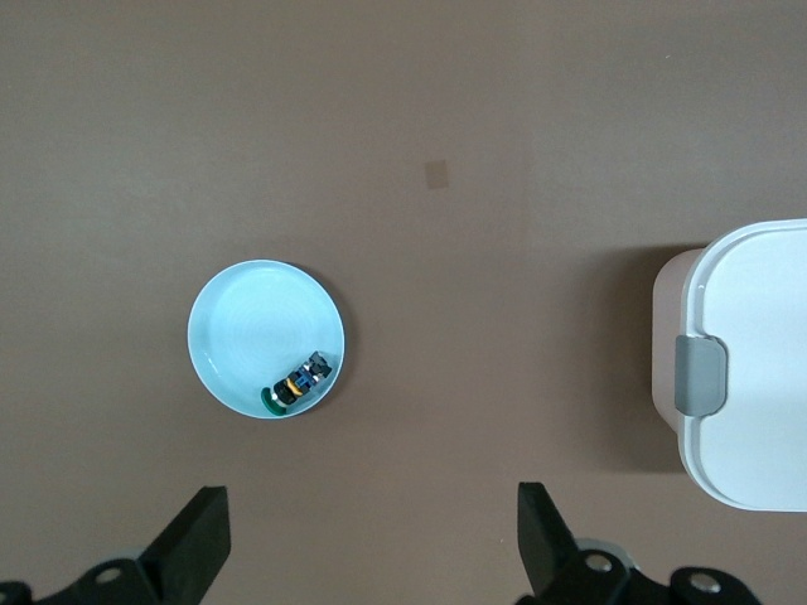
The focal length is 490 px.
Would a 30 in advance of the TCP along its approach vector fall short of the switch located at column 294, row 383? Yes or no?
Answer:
no
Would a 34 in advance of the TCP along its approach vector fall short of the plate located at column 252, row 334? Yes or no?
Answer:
no
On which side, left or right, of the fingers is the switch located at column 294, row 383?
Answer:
left
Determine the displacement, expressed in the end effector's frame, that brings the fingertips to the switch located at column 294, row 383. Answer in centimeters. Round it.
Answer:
left: 11 cm / down: 5 cm / forward: 37 cm
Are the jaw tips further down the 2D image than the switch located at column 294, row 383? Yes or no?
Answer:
yes
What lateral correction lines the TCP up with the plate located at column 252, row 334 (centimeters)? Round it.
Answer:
left: 17 cm
